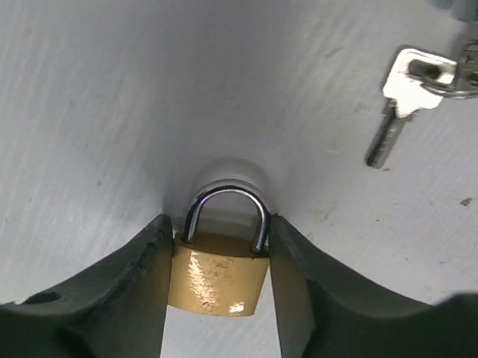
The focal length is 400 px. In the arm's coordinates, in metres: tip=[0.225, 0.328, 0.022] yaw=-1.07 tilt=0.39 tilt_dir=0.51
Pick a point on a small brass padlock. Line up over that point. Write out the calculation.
Small brass padlock: pixel (218, 271)
Spot straight below the gripper: (221, 220)
Gap right in the image: about 0.000 m
Gap up in the image: about -0.013 m
Image right, in the arm's axes = (cos(yaw), sin(yaw)) = (cos(-1.07), sin(-1.07)) = (0.480, -0.877)
Image up, in the arm's axes = (-sin(yaw), cos(yaw)) = (0.877, 0.480)
Move = gap right * image right + gap up * image up = 0.000 * (0.480, -0.877) + (-0.013) * (0.877, 0.480) = (-0.011, -0.006) m
Target = tip + move = (0.225, 0.328) + (-0.011, -0.006) = (0.214, 0.322) m
Distance to move = sqrt((-0.011)^2 + (-0.006)^2) = 0.013 m
Lined up already (within 0.02 m)? 0.013 < 0.02, so yes
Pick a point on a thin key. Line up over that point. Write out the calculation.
Thin key: pixel (414, 65)
Spot straight below the gripper: (221, 220)
Gap right in the image: about 0.061 m
Gap up in the image: about 0.059 m
Image right, in the arm's axes = (cos(yaw), sin(yaw)) = (cos(-1.07), sin(-1.07)) = (0.480, -0.877)
Image up, in the arm's axes = (-sin(yaw), cos(yaw)) = (0.877, 0.480)
Move = gap right * image right + gap up * image up = 0.061 * (0.480, -0.877) + 0.059 * (0.877, 0.480) = (0.081, -0.025) m
Target = tip + move = (0.225, 0.328) + (0.081, -0.025) = (0.306, 0.303) m
Distance to move = sqrt(0.081^2 + (-0.025)^2) = 0.085 m
Lined up already (within 0.02 m)? 0.085 >= 0.02, so no
